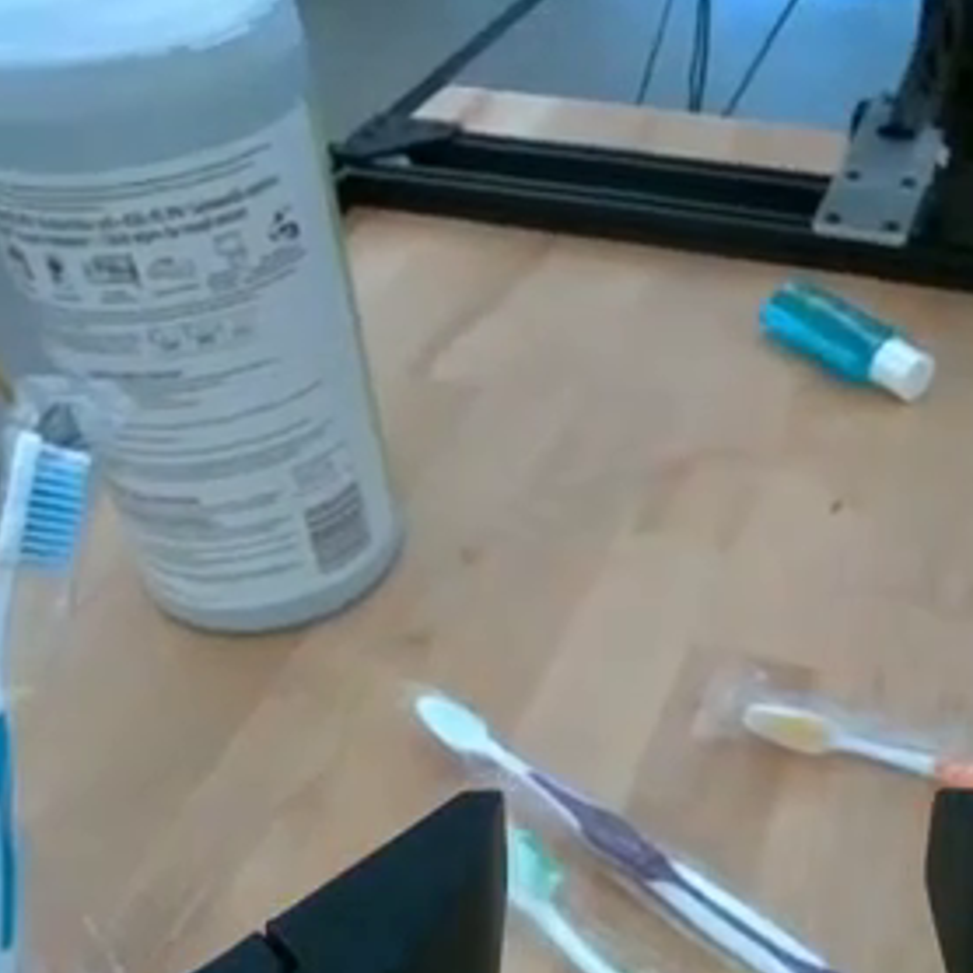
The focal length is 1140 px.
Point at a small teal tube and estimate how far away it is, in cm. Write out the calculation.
Location: (841, 334)
Opposite edges: (769, 298), (925, 386)
Span in pixels = sqrt((925 - 769)**2 + (386 - 298)**2) = 179 px
True span ~ 8.8 cm
Depth = focal length * true span / span in pixels = 1140 * 8.8 / 179 = 56.0 cm
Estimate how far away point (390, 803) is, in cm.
37.7
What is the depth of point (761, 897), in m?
0.348
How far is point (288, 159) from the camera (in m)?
0.329
